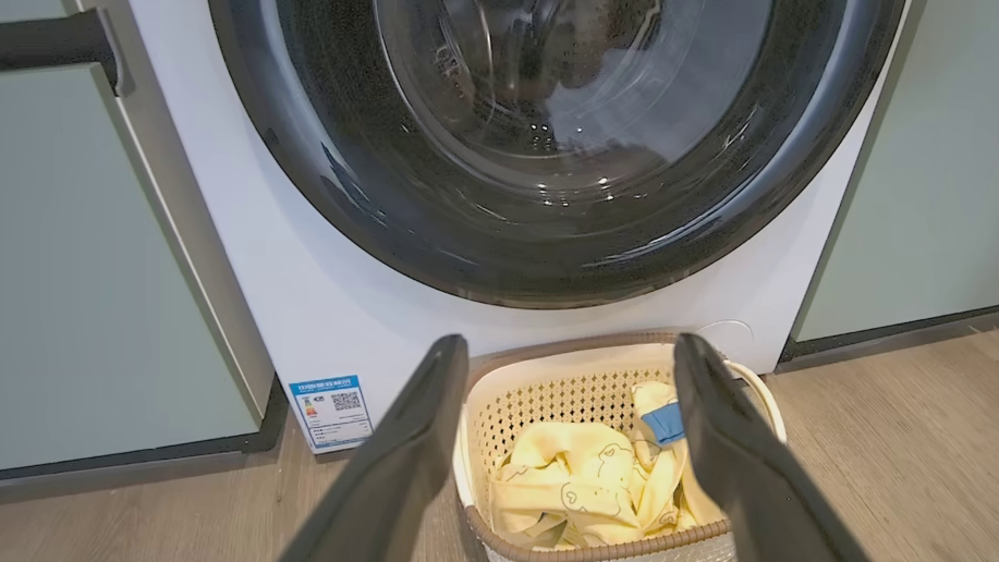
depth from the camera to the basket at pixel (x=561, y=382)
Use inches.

About 23.8 inches.

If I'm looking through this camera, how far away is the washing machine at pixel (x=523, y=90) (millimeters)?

It's about 437 millimeters away.

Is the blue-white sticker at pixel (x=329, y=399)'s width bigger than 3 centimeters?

Yes

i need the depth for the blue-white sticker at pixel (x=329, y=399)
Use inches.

22.2 inches from the camera.

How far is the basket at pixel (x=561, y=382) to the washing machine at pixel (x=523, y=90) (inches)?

Approximately 12.7 inches.

